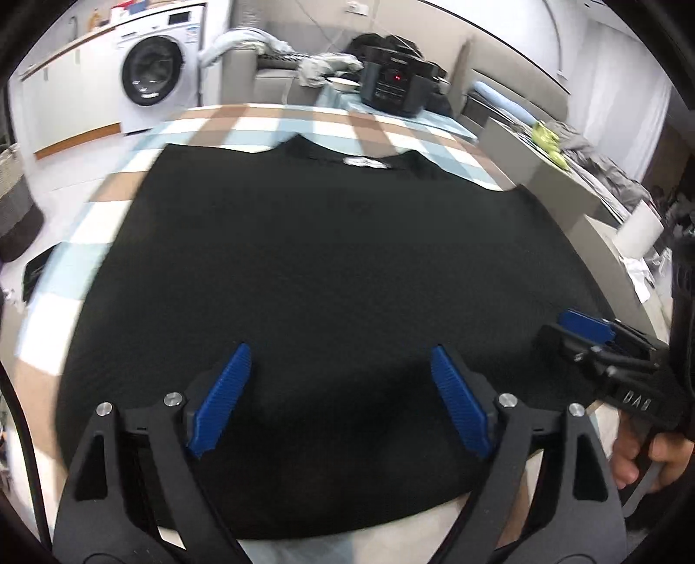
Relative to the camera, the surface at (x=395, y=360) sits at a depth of 15 cm.
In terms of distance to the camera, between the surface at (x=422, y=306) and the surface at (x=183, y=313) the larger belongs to the surface at (x=422, y=306).
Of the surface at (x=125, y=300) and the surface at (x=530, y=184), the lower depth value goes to the surface at (x=125, y=300).
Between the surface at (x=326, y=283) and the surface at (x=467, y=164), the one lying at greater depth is the surface at (x=467, y=164).
